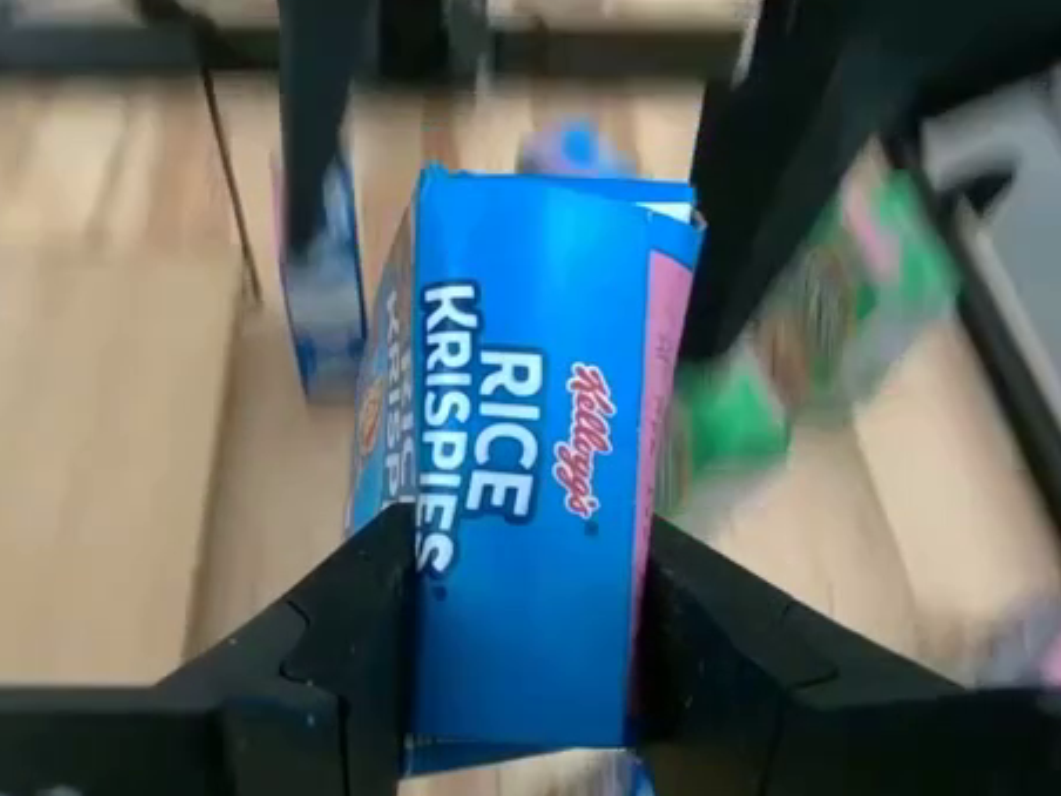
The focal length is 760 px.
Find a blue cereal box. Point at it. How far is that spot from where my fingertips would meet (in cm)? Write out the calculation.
Where the fingertips would meet: pixel (513, 539), depth: about 10.9 cm
Blue cereal box: pixel (515, 381), depth: about 9.0 cm
Forward = object depth - fingertip depth = 9.0 - 10.9 = -1.9 cm
Right of the fingertips: about -0.2 cm
Down from the fingertips: about -2.2 cm
Distance = sqrt(forward^2 + right^2 + down^2) = sqrt((-1.9)^2 + (-0.2)^2 + (-2.2)^2) = 2.9 cm
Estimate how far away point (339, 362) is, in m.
0.436
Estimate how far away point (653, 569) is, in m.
0.085
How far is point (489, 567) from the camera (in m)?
0.086
